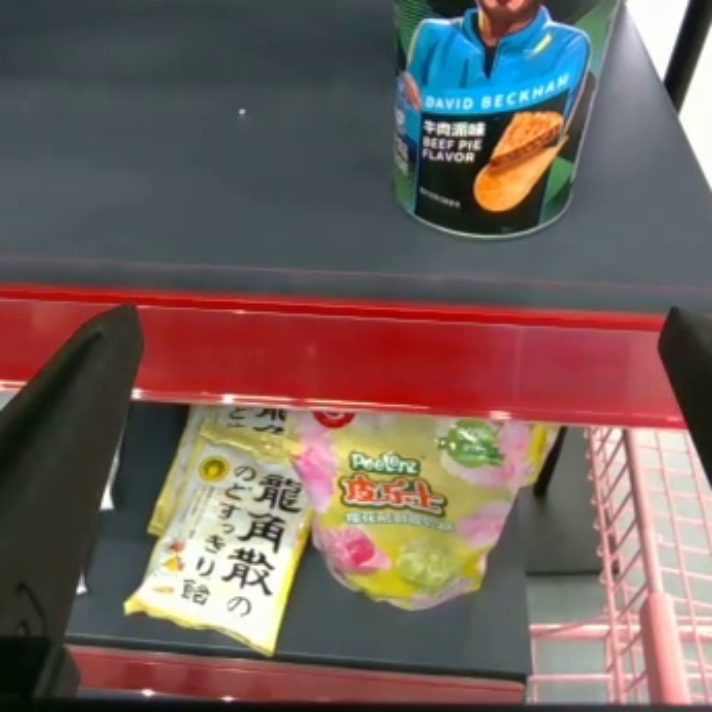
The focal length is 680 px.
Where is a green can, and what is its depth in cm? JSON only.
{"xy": [502, 40], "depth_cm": 18.7}
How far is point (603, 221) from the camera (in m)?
0.24
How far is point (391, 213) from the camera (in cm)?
24.7
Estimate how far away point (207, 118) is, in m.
0.30
